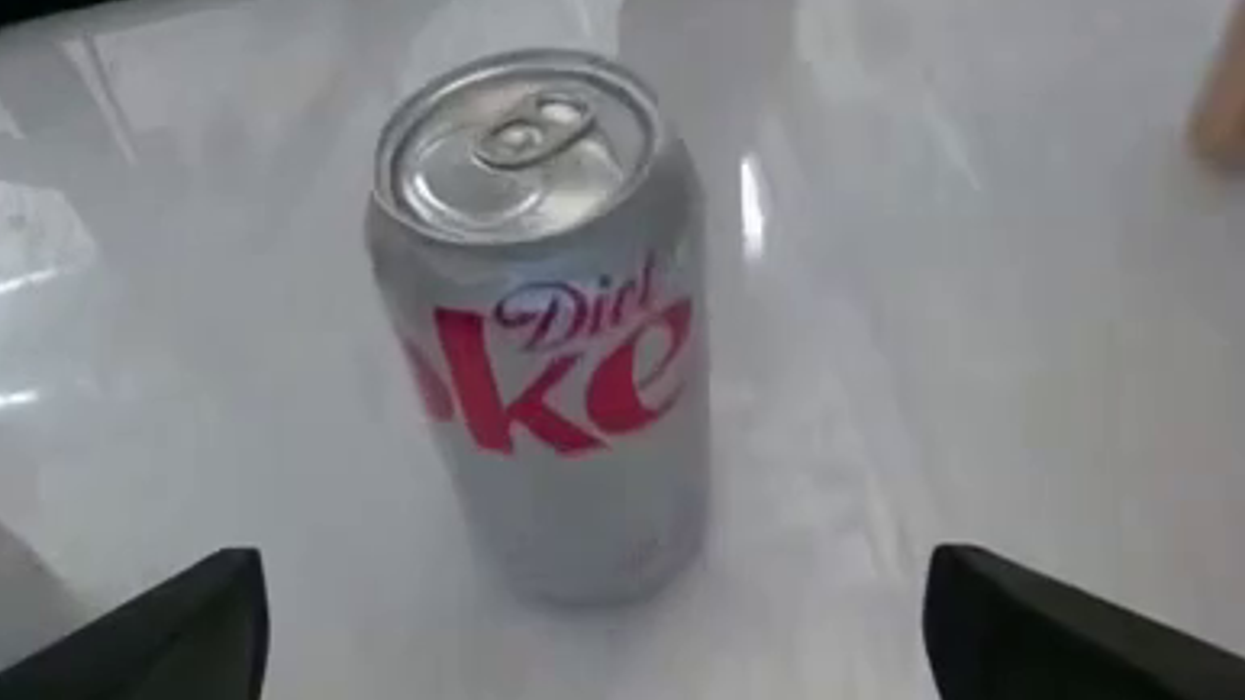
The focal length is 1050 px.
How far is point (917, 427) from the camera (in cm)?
28.3
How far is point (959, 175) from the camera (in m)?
0.34
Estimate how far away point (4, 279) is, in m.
0.40
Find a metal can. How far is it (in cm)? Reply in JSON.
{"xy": [537, 214], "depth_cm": 17.8}
